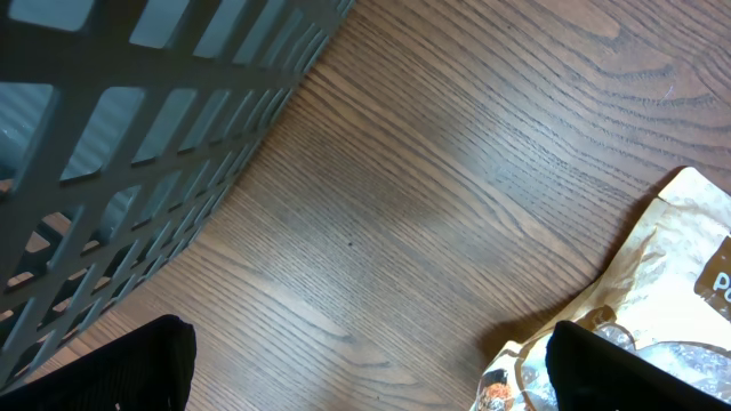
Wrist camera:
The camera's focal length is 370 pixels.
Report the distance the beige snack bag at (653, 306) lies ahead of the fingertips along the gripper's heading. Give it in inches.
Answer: 4.3
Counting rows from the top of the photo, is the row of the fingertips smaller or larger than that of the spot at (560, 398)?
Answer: smaller
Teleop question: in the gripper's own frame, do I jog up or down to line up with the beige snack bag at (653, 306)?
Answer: down
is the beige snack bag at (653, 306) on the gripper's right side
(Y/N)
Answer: Y
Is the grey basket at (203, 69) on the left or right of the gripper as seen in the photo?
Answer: left
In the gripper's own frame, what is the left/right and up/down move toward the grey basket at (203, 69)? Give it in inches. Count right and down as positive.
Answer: (-1.8, -2.4)
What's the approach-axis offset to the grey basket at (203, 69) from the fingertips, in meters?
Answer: 0.043
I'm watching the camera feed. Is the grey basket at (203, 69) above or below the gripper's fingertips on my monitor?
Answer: above
